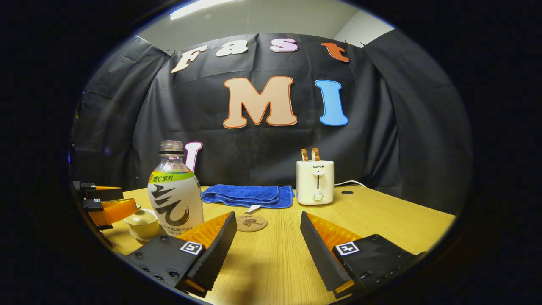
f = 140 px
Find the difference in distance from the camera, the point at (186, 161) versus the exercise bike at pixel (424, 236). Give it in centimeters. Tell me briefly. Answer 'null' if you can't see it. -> null
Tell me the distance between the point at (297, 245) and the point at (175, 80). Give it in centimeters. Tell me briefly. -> About 115.0 cm.
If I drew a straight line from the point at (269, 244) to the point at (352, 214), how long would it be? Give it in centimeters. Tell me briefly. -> I get 24.7 cm.
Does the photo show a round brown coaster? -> yes
